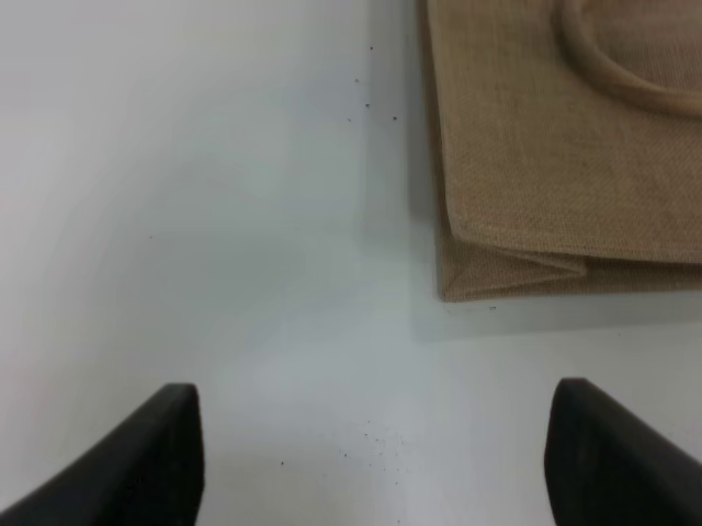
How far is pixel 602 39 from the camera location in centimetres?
41.0

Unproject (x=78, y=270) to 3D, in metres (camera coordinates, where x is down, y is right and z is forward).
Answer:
(0.002, -0.154, 0.369)

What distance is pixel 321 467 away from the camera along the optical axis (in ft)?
1.023

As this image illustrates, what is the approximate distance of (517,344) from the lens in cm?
34.4

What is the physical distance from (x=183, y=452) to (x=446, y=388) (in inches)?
9.23

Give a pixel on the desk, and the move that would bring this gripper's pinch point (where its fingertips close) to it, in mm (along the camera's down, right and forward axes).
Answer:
(219, 219), offset (-58, -83, 262)

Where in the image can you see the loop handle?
(620,77)

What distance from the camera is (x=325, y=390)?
332 mm

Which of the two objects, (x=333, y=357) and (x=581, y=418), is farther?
(x=333, y=357)

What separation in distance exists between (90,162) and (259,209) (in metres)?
0.111

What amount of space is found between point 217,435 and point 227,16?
0.993ft

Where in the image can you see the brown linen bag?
(572, 144)

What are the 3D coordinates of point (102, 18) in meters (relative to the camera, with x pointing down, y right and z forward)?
(-0.177, -0.181, 0.477)

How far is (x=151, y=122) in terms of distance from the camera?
1.395 ft

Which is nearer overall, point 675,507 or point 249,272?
point 675,507

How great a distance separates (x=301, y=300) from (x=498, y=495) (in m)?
0.138

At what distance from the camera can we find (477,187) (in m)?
0.323

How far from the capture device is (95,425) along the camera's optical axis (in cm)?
32.4

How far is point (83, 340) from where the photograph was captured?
1.140ft
